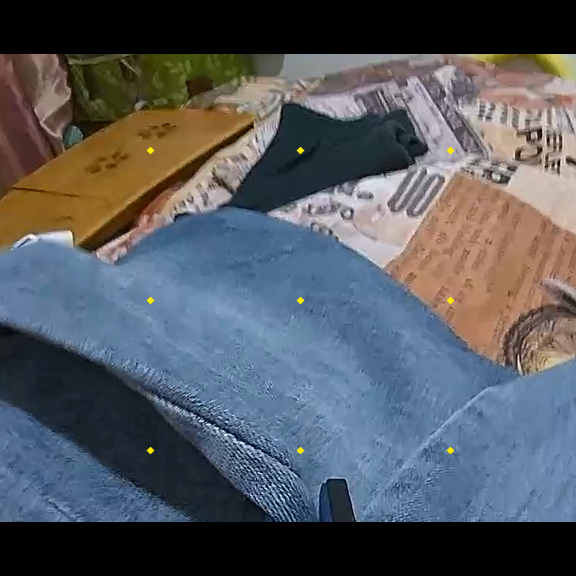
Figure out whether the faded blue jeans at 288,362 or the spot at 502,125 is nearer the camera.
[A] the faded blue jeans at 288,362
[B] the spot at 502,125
[A] the faded blue jeans at 288,362

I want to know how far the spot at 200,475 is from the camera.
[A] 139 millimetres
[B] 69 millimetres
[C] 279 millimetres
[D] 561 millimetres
[A] 139 millimetres

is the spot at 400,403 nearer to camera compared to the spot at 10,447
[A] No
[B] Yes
[A] No

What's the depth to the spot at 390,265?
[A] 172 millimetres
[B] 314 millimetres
[B] 314 millimetres

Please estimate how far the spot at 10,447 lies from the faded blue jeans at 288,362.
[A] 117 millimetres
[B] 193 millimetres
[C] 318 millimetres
[A] 117 millimetres

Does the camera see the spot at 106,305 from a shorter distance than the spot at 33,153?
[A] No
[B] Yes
[B] Yes

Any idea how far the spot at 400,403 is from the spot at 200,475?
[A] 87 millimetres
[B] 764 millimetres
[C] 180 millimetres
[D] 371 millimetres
[A] 87 millimetres

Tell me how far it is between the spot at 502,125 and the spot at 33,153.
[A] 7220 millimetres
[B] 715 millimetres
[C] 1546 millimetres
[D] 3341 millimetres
[C] 1546 millimetres

